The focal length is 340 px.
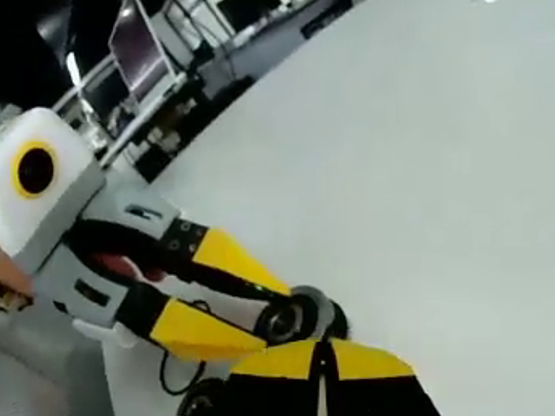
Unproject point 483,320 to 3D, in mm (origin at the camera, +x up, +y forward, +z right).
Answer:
(-44, 106, 74)

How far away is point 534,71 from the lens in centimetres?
17.5

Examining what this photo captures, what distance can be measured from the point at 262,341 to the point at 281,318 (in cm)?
1.4

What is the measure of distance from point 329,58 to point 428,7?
18.6 centimetres

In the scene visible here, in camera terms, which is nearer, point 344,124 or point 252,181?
point 344,124

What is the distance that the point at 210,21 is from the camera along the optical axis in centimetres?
476.4

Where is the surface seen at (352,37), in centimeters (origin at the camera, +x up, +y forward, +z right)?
(29.8, 53.3, 12.6)

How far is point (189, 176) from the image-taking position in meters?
0.500

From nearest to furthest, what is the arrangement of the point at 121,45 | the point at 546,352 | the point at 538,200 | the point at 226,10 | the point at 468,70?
the point at 546,352 < the point at 538,200 < the point at 468,70 < the point at 121,45 < the point at 226,10

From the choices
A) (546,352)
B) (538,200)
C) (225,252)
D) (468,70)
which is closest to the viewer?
(546,352)

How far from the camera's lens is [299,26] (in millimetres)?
1972

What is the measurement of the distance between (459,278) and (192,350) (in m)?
0.118

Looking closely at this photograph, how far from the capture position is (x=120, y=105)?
3.411 metres

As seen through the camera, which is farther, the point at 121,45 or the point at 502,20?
the point at 121,45

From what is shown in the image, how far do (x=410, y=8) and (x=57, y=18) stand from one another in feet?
2.712

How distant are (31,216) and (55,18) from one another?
839 mm

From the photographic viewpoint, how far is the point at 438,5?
414 millimetres

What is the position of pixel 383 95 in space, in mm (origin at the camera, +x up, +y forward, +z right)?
(103, 292, 97)

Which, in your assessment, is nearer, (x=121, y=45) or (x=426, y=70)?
(x=426, y=70)

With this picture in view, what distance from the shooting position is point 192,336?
5.39 inches

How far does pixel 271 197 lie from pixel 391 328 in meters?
0.170

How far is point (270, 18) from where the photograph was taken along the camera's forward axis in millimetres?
2604

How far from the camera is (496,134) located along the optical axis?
16.5 cm
